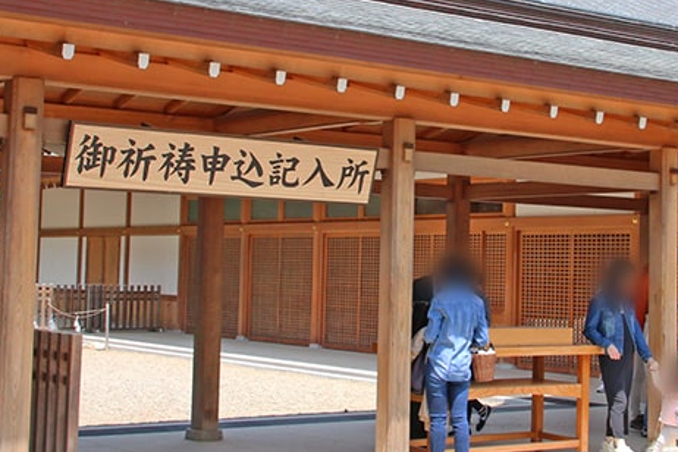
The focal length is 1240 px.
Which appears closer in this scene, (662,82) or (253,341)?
(662,82)

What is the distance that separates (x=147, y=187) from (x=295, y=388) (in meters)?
8.14

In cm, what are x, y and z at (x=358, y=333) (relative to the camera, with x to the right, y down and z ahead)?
(32, 169, 1956)

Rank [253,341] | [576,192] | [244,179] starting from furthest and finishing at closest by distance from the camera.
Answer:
[253,341], [576,192], [244,179]

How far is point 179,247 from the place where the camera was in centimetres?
2344

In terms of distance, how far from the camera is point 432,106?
834cm

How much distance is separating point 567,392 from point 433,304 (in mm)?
1605

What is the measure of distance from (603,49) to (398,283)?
3.06 meters

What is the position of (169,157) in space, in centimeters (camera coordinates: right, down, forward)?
(-98, -40, 728)

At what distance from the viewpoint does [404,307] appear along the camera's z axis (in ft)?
26.9

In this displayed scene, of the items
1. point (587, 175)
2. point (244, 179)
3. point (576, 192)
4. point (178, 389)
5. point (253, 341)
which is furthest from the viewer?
point (253, 341)

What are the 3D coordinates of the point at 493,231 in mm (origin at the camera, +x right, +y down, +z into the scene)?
(2200, 75, 17499)

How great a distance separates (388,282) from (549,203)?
4.49m

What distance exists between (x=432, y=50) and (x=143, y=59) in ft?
5.59

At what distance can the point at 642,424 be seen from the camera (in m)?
11.2

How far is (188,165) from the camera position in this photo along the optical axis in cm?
734

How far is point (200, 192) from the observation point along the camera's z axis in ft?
24.7

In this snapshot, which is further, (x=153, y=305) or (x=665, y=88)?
(x=153, y=305)

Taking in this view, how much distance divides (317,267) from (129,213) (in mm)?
6218

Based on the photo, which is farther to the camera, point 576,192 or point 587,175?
point 576,192

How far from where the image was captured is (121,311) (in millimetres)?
24025

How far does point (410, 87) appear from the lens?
304 inches

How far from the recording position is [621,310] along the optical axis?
9.35 meters
